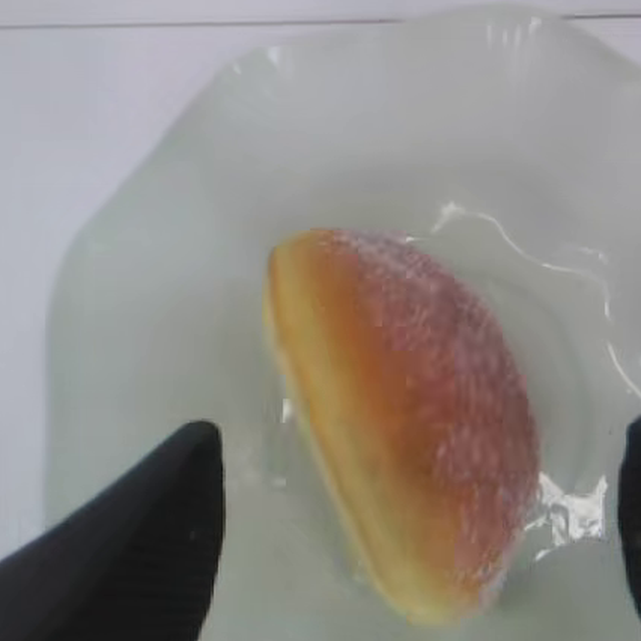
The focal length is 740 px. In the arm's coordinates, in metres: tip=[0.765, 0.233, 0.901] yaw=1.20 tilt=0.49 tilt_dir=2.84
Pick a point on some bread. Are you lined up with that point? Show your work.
Bread: pixel (407, 416)
Going straight down, the gripper lands at: (424, 455)
Gap right in the image ≈ -0.003 m
Gap up in the image ≈ 0.008 m
Image right, in the arm's axes = (cos(yaw), sin(yaw)) = (cos(1.20), sin(1.20)) = (0.362, 0.932)
Image up, in the arm's axes = (-sin(yaw), cos(yaw)) = (-0.932, 0.362)
Move = gap right * image right + gap up * image up = -0.003 * (0.362, 0.932) + 0.008 * (-0.932, 0.362) = (-0.009, 0.000) m
Target = tip + move = (0.765, 0.233) + (-0.009, 0.000) = (0.756, 0.233) m
Distance to move = sqrt((-0.009)^2 + 0.000^2) = 0.009 m
Lined up (within 0.02 m)? 0.009 < 0.02, so yes
